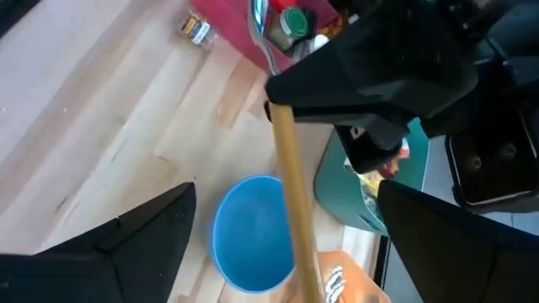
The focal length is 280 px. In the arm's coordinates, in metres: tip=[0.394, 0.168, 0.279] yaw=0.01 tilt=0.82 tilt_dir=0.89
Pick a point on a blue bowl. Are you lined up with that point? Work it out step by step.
Blue bowl: at (251, 253)
Going straight down, the gripper lands at: (285, 197)
Offset right in the image ≈ 0.153 m, after correcting for the viewing angle (in raw pixels, the point is left of the landing spot)
Offset up in the image ≈ -0.061 m
Image right, in the arm's axes = (cos(yaw), sin(yaw)) = (cos(0.01), sin(0.01)) = (1.000, 0.010)
Image up, in the arm's axes = (-sin(yaw), cos(yaw)) = (-0.010, 1.000)
Move = offset right * image right + offset up * image up = 0.153 * (1.000, 0.010) + (-0.061) * (-0.010, 1.000) = (0.154, -0.059) m
Goal = tip + move = (0.394, 0.168) + (0.154, -0.059) = (0.548, 0.109) m
Length of the move = sqrt(0.154^2 + (-0.059)^2) = 0.165 m
Lined up (within 0.02 m)? 0.165 >= 0.02, so no
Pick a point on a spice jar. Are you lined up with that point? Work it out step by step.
Spice jar: at (287, 29)
Going straight down, the gripper lands at: (285, 197)
Offset right in the image ≈ 0.149 m
Offset up in the image ≈ 0.258 m
Image right, in the arm's axes = (cos(yaw), sin(yaw)) = (cos(0.01), sin(0.01)) = (1.000, 0.010)
Image up, in the arm's axes = (-sin(yaw), cos(yaw)) = (-0.010, 1.000)
Move = offset right * image right + offset up * image up = 0.149 * (1.000, 0.010) + 0.258 * (-0.010, 1.000) = (0.146, 0.259) m
Goal = tip + move = (0.394, 0.168) + (0.146, 0.259) = (0.540, 0.427) m
Length of the move = sqrt(0.146^2 + 0.259^2) = 0.297 m
Lined up (within 0.02 m)? 0.297 >= 0.02, so no
